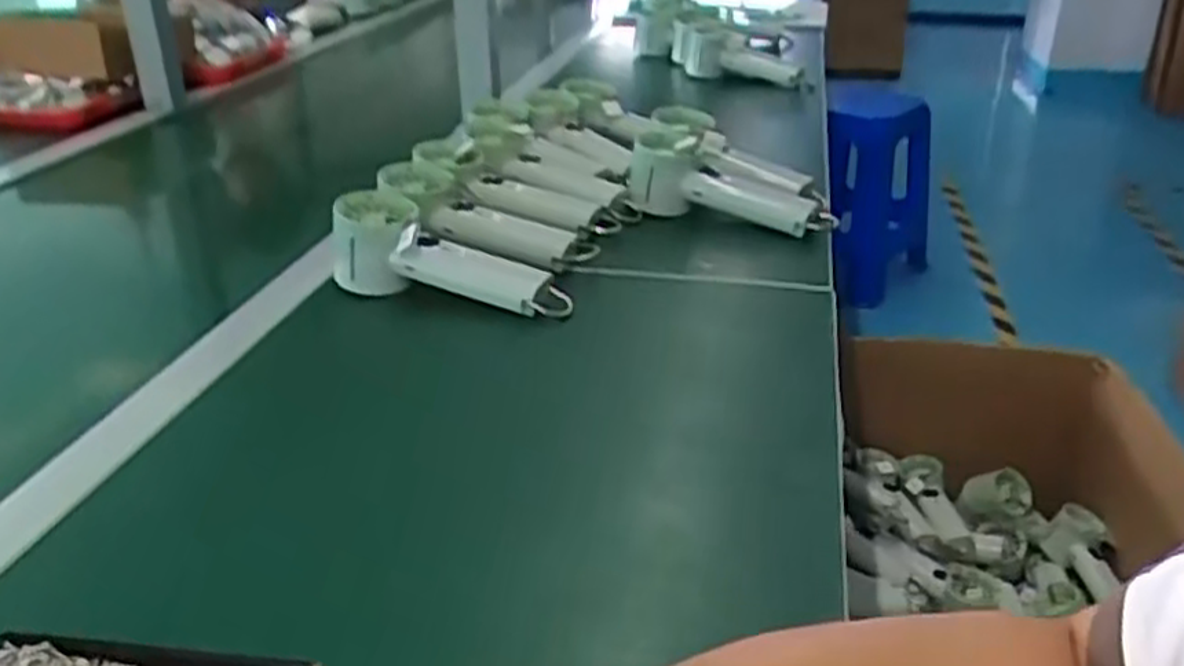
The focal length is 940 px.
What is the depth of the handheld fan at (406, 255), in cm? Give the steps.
Endpoints: (332, 267), (571, 297)
Actual span ≈ 18.4 cm
Apparent span = √((571 − 332)² + (297 − 267)²) = 241 px
Depth = focal length × actual span / apparent span = 940 × 18.4 / 241 = 71.8 cm
